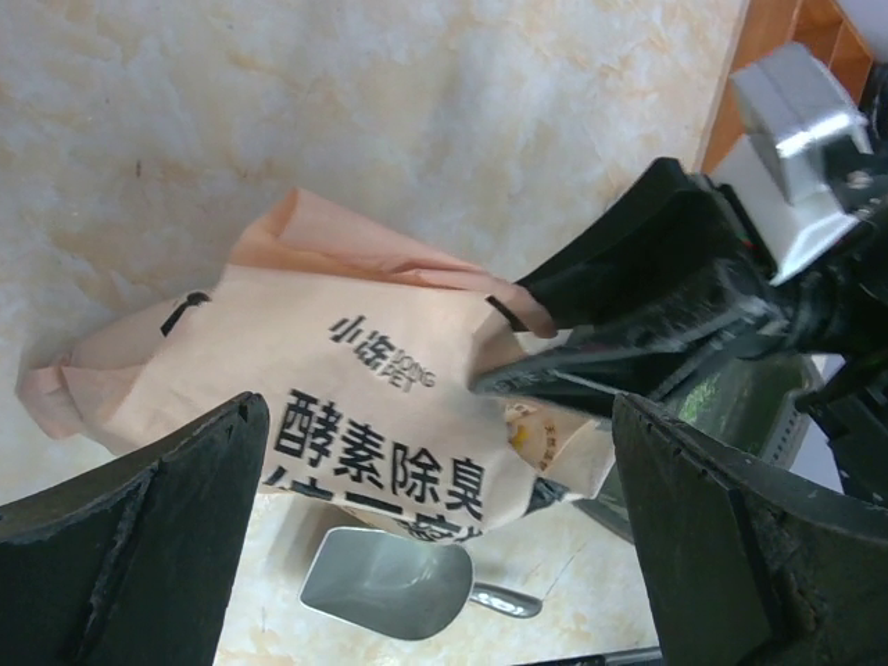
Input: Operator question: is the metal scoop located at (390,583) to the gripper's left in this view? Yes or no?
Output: Yes
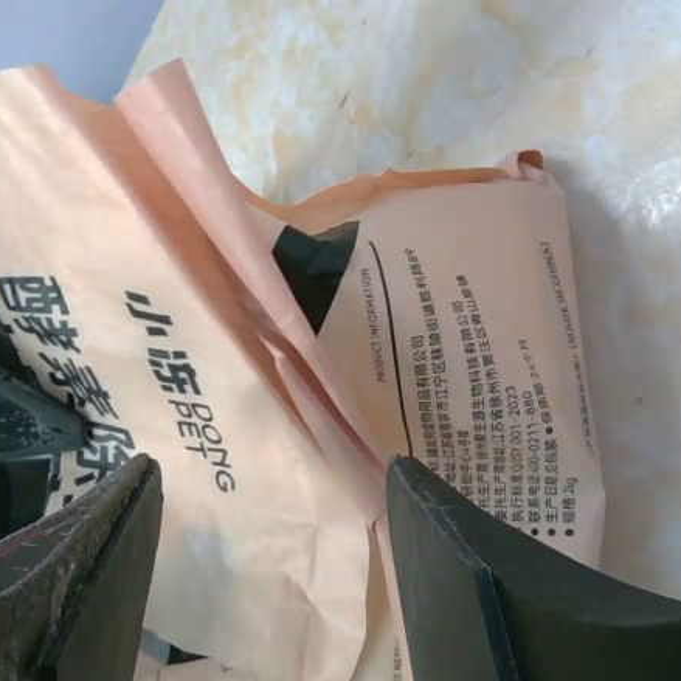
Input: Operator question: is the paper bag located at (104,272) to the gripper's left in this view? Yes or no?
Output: Yes
